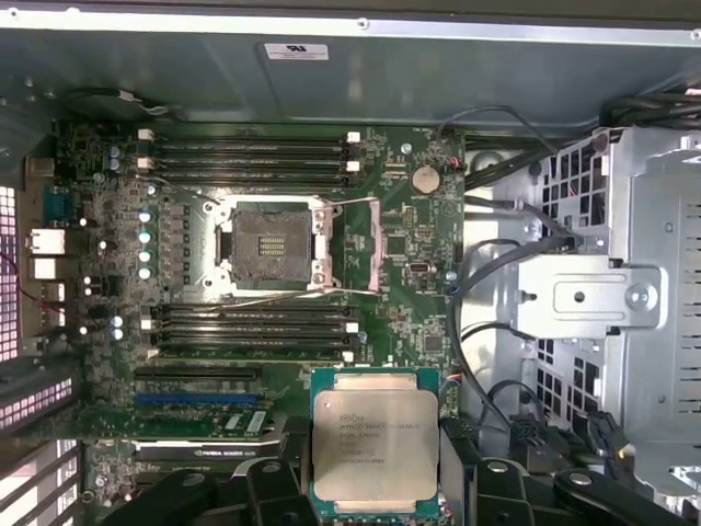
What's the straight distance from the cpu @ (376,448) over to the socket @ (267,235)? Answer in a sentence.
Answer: They're about 21.0 cm apart.
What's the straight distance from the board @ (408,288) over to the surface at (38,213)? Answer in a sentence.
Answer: They're about 27.2 cm apart.
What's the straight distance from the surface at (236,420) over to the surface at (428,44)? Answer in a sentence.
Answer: They're about 24.7 cm apart.
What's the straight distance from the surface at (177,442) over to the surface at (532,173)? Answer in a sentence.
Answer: They're about 31.8 cm apart.
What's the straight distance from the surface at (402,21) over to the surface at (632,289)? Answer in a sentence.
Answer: They're about 19.7 cm apart.
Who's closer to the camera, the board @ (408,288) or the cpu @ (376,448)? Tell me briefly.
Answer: The cpu, by the look of it.
